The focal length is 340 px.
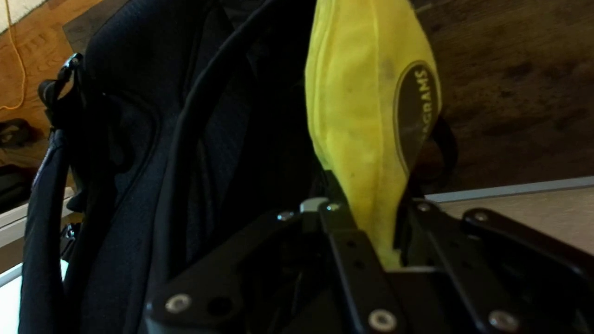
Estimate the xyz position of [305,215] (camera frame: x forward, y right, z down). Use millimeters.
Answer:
(130, 3, 18)

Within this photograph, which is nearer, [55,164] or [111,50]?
[55,164]

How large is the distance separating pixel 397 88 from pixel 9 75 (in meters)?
2.95

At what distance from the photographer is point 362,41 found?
0.13 meters

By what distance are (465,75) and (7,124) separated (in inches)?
119.58

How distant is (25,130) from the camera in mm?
2406

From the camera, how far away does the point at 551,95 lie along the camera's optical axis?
31.0 centimetres

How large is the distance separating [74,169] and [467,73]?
408mm

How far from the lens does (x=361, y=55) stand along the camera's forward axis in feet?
0.42

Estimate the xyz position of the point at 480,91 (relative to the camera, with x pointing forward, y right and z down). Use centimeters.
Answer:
(33.1, 17.6, -7.5)

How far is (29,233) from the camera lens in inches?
11.63

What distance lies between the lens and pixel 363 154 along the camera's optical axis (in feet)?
0.43

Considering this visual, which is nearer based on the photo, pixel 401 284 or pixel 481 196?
pixel 401 284

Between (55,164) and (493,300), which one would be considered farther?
(55,164)

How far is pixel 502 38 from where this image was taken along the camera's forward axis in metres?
0.31

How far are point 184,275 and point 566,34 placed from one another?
1.174ft

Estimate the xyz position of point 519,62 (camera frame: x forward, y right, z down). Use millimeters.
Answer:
(311, 202, -96)

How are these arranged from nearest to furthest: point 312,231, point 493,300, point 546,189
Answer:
point 493,300
point 312,231
point 546,189

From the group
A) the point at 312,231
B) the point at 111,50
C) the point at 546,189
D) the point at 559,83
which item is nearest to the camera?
the point at 312,231

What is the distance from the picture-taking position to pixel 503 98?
0.33 metres

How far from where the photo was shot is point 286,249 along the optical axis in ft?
0.38

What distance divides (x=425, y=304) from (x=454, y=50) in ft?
1.01

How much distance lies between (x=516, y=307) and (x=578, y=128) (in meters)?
0.32
